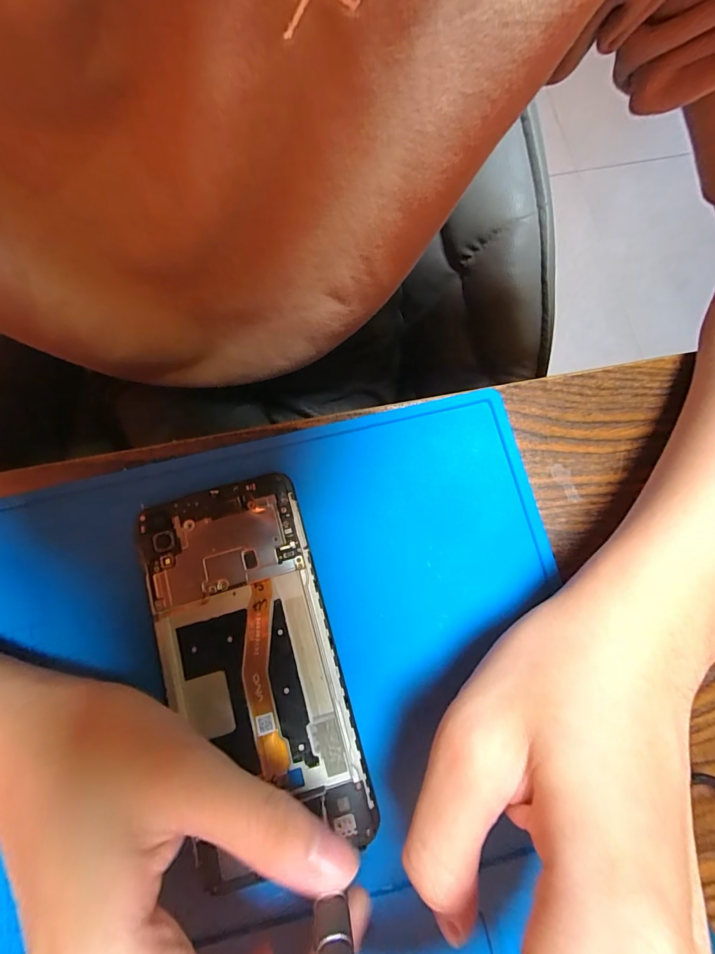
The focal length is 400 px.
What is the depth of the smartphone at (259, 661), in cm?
16.8
